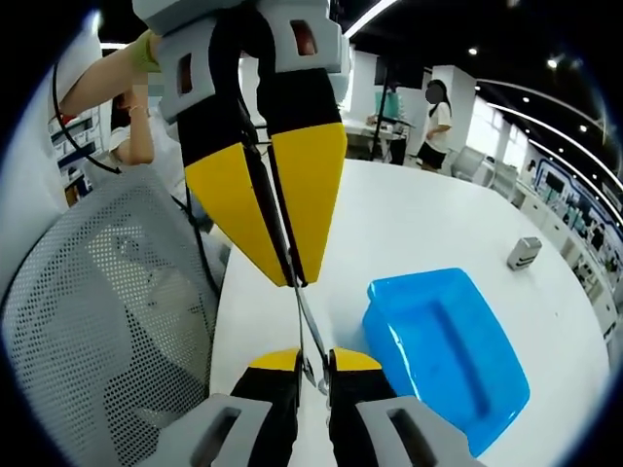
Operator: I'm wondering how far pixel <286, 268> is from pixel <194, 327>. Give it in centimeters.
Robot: ~16.2 cm
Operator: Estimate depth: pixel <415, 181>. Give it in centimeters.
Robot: ~54.3 cm
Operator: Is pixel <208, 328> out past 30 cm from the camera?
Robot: No
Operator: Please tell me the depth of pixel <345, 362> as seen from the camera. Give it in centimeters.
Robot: ~8.3 cm
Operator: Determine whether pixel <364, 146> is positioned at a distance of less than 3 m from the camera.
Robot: Yes
